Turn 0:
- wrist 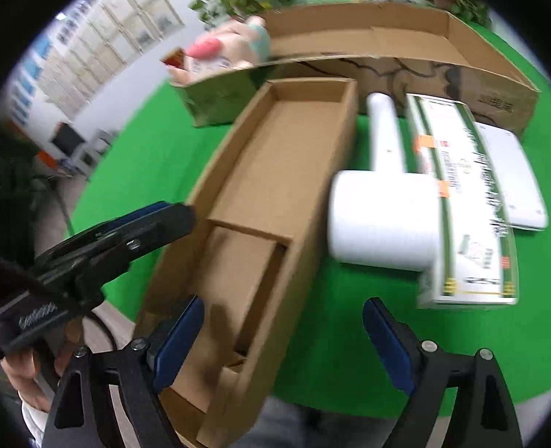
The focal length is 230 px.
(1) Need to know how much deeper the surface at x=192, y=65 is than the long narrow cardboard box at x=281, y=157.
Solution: About 0.056 metres
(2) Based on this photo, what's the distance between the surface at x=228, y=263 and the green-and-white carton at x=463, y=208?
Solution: About 0.145 metres
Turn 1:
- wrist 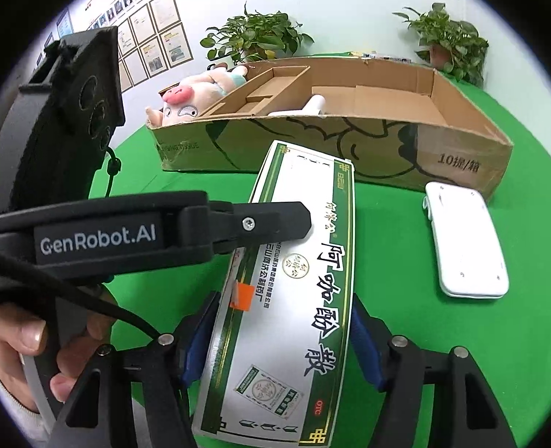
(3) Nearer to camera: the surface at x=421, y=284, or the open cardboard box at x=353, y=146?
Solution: The surface at x=421, y=284
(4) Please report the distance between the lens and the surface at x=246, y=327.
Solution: About 0.091 metres
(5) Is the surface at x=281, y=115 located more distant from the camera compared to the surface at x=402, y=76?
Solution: Nope
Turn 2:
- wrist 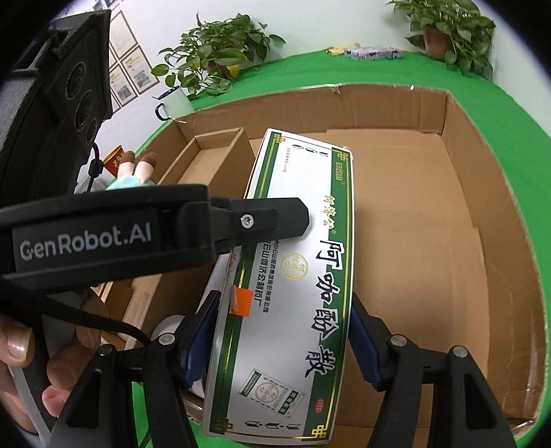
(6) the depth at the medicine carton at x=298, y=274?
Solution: About 0.106 metres
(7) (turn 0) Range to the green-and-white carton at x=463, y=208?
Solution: About 0.094 metres
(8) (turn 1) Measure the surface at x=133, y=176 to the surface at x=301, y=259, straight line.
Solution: About 0.357 metres
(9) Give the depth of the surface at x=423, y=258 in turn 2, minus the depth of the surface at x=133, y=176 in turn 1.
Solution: -0.177 metres
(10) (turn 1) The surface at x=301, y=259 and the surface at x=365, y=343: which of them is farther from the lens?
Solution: The surface at x=301, y=259
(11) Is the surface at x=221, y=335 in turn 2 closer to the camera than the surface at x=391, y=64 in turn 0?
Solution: Yep
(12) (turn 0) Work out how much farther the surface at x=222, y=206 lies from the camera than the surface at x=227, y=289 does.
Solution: About 0.022 metres
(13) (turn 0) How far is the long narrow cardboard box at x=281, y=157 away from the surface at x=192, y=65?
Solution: About 0.187 metres
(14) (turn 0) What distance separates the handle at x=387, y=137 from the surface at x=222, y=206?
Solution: About 0.123 metres
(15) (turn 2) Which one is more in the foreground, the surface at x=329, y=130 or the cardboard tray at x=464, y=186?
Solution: The cardboard tray at x=464, y=186
